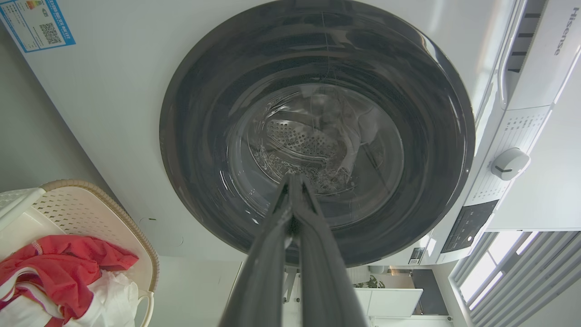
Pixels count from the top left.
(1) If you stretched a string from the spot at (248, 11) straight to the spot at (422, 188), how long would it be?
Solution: ~36.0 cm
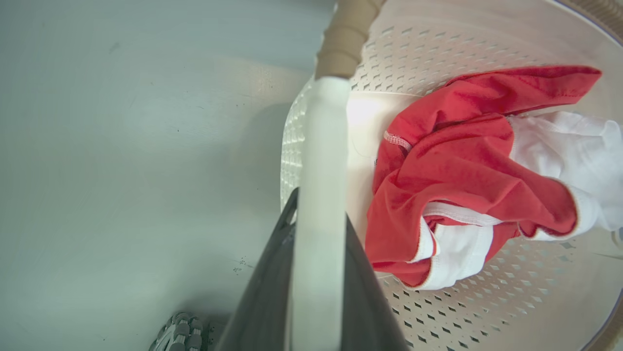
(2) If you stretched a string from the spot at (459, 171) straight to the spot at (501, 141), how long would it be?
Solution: ~4.6 cm
